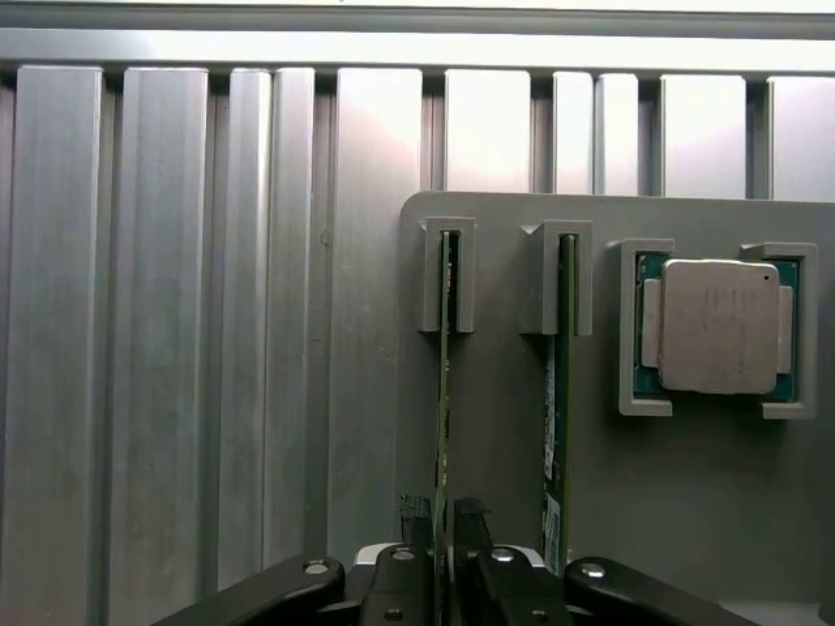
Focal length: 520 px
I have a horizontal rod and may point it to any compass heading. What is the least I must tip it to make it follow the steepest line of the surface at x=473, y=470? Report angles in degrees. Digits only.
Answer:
3
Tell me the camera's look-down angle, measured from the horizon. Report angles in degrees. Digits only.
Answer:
88
